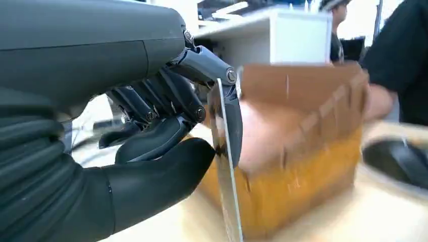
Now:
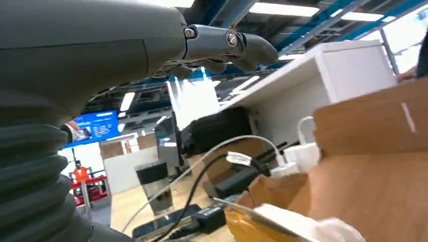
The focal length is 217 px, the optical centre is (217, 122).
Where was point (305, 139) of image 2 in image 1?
[240, 83]
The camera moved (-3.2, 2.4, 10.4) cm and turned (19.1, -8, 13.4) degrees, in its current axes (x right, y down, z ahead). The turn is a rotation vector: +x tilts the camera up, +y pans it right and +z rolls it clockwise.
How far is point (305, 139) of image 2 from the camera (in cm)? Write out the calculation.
Match in image 1: (240, 83)
Lens distortion: small
Corrected for the turn = (240, 83) rotated by (-19.1, 8, -13.4) degrees = (270, 147)
Shift in x = 270 - 305 = -35 px
Pixels from centre = 270 - 217 = 53 px
Depth = (focal length · move right - pixels from centre · move ahead) / shift = (217 · (-3.2) - 53 · 10.4) / (-35) = (-694.4 - 551.2) / (-35) = -1245.6 / (-35) = 35.6 cm
